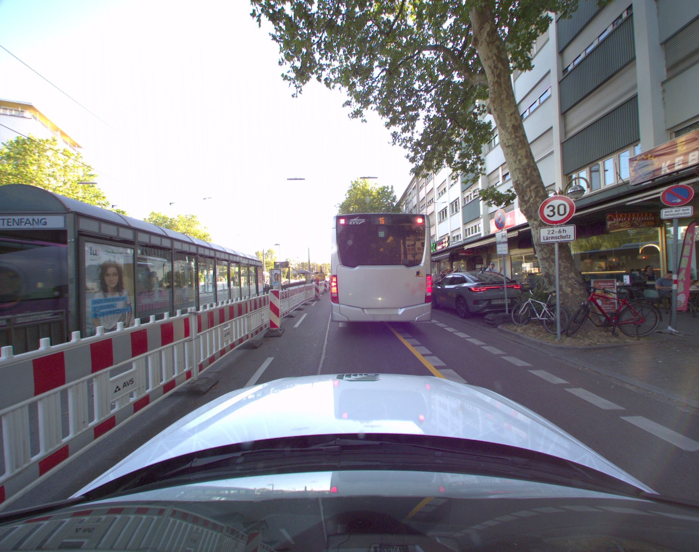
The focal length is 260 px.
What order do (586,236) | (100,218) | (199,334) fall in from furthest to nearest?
1. (586,236)
2. (100,218)
3. (199,334)

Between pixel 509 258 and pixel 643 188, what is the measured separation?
385 inches

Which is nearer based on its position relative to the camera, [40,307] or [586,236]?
[40,307]

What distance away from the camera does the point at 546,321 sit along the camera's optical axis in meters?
6.32

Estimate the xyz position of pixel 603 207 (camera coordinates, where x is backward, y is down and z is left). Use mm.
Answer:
(-8402, -2120, -7998)

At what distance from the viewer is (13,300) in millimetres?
5554

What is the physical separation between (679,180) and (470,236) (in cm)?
1515

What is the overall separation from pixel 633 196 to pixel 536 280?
13.2 ft

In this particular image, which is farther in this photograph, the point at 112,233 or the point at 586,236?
the point at 586,236

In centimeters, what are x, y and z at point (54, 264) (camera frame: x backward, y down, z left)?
(-628, -23, 719)

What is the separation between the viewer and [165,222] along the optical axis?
196 ft

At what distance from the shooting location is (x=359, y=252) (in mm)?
6371

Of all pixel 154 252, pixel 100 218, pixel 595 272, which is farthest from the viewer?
pixel 595 272

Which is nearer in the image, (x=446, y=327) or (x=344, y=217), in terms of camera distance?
(x=344, y=217)

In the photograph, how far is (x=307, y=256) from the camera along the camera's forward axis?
59780 millimetres

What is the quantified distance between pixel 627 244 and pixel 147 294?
22134mm

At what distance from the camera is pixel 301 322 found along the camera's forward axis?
344 inches

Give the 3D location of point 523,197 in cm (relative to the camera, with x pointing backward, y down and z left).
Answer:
(-614, -177, -396)

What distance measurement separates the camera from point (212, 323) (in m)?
4.17

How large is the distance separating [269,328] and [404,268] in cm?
400

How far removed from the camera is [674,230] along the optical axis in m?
8.43

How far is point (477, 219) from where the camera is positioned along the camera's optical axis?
20.6 m

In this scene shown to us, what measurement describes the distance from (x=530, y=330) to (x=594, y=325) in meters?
1.15
